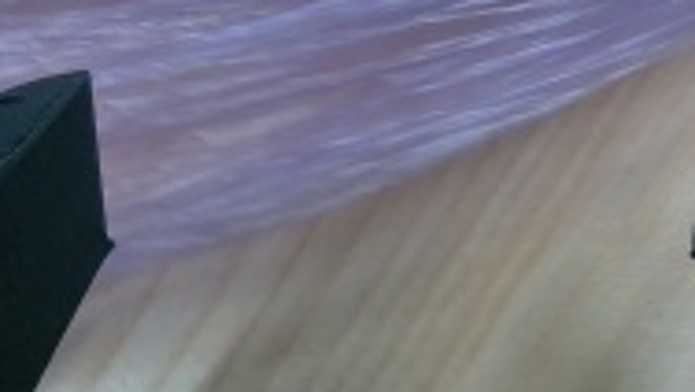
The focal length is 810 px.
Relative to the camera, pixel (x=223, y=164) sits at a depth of 0.141 meters.
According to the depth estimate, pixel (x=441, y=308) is 0.128 meters from the camera.
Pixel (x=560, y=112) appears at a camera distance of 0.143 meters.
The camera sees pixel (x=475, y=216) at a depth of 0.134 meters.
